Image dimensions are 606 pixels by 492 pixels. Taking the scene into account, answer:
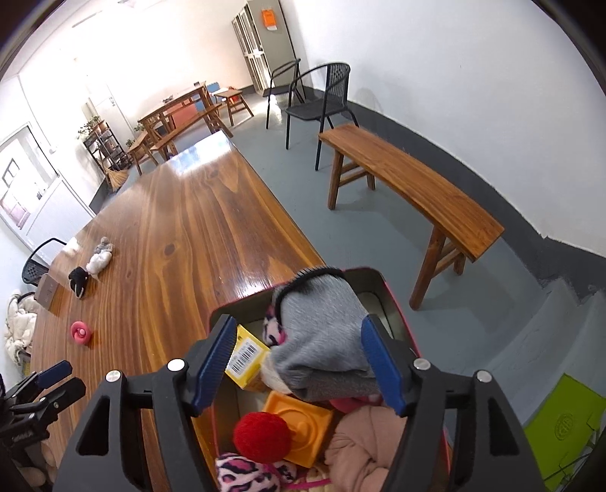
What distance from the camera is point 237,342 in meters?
0.194

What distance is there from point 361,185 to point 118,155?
4004mm

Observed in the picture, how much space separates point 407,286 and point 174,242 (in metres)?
0.992

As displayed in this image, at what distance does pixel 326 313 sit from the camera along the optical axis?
0.131 metres

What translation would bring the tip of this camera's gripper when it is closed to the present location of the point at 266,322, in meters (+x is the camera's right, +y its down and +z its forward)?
(-0.032, 0.026, 0.090)

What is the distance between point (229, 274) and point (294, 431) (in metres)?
0.224

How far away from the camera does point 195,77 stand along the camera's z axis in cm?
295.5

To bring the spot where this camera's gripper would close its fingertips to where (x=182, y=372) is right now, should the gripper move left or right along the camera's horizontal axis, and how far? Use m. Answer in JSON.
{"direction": "left", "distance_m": 0.042}

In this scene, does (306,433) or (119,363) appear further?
(119,363)

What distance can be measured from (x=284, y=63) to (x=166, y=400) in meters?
3.467

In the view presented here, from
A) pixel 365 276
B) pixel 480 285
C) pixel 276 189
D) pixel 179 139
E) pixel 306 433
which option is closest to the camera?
pixel 306 433

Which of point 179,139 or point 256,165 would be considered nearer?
point 256,165

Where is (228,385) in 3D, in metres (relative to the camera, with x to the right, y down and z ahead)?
(-0.070, 0.130, 0.205)

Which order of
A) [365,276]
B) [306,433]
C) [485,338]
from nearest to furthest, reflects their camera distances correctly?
[306,433] < [365,276] < [485,338]

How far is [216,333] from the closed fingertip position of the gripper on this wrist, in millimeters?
51

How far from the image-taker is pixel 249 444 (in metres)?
0.111

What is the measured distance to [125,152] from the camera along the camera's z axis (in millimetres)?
2970

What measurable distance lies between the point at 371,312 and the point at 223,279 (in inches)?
7.86

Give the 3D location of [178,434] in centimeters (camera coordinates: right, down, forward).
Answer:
(-3.3, 4.8, 4.4)

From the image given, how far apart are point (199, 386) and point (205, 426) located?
0.210 meters

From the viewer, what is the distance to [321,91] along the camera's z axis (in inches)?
89.04

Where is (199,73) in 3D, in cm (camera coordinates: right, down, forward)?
(-178.9, -334.2, 294.2)

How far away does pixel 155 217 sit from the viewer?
463mm

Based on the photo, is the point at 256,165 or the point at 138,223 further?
the point at 256,165

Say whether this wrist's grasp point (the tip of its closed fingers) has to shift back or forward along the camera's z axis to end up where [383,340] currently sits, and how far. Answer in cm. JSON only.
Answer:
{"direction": "back", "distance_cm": 3.8}

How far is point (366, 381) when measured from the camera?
12.1 centimetres

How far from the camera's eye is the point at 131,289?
347mm
